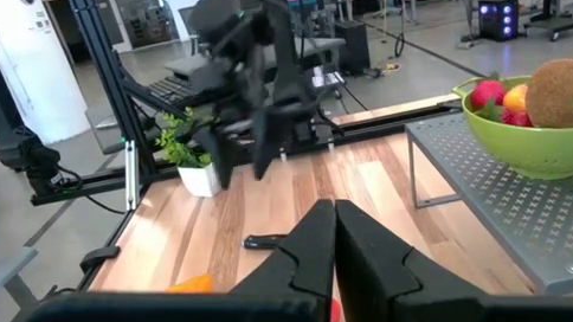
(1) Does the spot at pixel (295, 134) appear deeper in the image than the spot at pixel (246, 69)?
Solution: Yep
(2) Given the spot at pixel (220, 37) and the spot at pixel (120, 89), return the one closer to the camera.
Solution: Pretty sure it's the spot at pixel (220, 37).
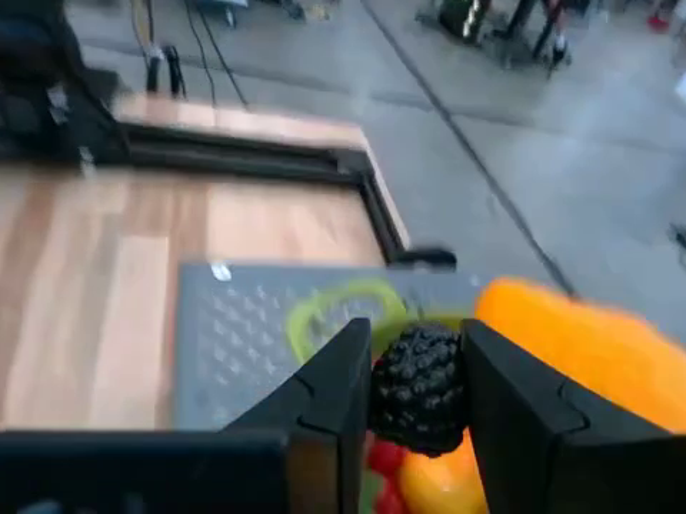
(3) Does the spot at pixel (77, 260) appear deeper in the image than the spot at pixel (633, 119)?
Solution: Nope
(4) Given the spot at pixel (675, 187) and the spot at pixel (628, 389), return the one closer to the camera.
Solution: Pretty sure it's the spot at pixel (628, 389).
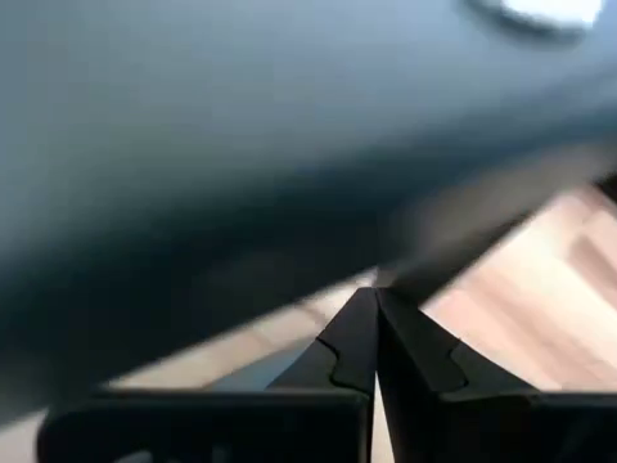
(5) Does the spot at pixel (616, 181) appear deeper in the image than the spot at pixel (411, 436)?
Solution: Yep
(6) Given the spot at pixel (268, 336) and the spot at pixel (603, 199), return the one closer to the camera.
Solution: Pretty sure it's the spot at pixel (268, 336).
